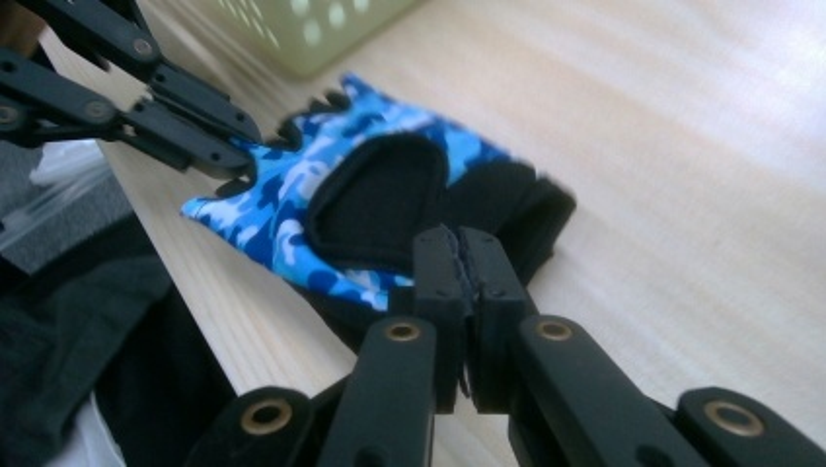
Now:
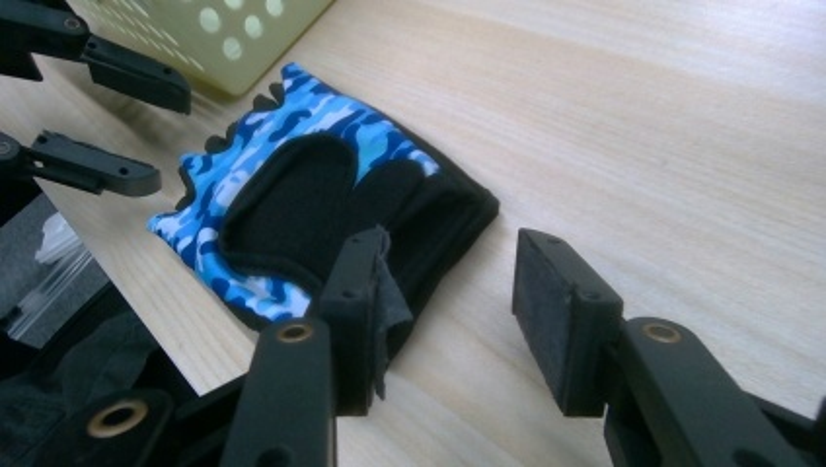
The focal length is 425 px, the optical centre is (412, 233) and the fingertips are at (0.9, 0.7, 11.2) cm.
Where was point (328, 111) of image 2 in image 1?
[402, 115]
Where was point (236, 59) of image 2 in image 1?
[313, 45]
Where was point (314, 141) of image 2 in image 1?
[397, 138]
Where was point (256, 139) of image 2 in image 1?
[325, 129]
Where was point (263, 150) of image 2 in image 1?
[339, 145]
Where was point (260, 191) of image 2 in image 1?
[341, 185]
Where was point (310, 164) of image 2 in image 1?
[391, 162]
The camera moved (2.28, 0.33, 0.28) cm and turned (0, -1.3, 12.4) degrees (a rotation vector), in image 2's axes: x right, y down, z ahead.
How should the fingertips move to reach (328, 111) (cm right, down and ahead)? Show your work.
In image 1: (402, 115)
Lens distortion: small
Without the rotation = (402, 115) rotated by (0, 1.3, -12.4) degrees = (386, 119)
Shift in x = 386 - 328 = 58 px
Pixels from centre = 386 - 412 = -26 px
Depth = (focal length * move right - pixels from centre * move ahead) / shift = (425 * 2.28 - (-26) * 0.28) / 58 = (969 - (-7.28)) / 58 = 976.28 / 58 = 16.8 cm
Right of the camera = (x - centre x) * depth / focal length = (328 - 412) * 16.8 / 425 = -3.3 cm
Down from the camera = (y - centre y) * depth / focal length = (111 - 233) * 16.8 / 425 = -4.8 cm
From the fingertips = (right, down, depth) - fingertips = (-3.3, -4.8, 16.8) - (0.9, 0.7, 11.2) = (-4.2, -5.5, 5.6) cm
Between the fingers? no
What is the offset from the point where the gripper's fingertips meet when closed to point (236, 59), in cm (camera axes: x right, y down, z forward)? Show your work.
In image 1: (313, 45)
Lens distortion: small
Without the rotation = (313, 45) rotated by (0, 1.3, -12.4) degrees = (285, 71)
Shift in x = 285 - 236 = 49 px
Pixels from centre = 285 - 412 = -127 px
Depth = (focal length * move right - pixels from centre * move ahead) / shift = (425 * 2.28 - (-127) * 0.28) / 49 = (969 - (-35.56)) / 49 = 1004.56 / 49 = 20.5 cm
Right of the camera = (x - centre x) * depth / focal length = (236 - 412) * 20.5 / 425 = -8.5 cm
Down from the camera = (y - centre y) * depth / focal length = (59 - 233) * 20.5 / 425 = -8.4 cm
From the fingertips = (right, down, depth) - fingertips = (-8.5, -8.4, 20.5) - (0.9, 0.7, 11.2) = (-9.4, -9.1, 9.3) cm
Between the fingers? no
